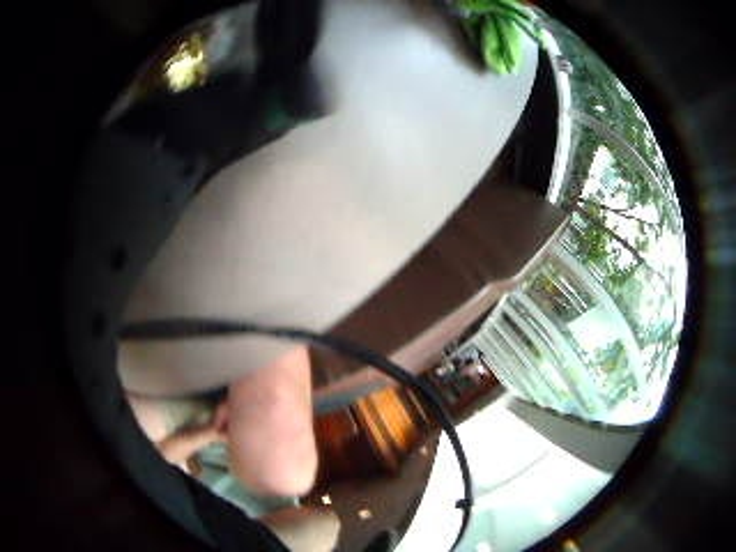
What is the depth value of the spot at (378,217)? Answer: 9.0 cm
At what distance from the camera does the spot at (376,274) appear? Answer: 12.0 cm
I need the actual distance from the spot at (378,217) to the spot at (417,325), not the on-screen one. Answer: 50.3 cm
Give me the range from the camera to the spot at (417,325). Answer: 52.4 cm
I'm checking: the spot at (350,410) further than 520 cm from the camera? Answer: no
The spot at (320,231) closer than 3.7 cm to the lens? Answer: no
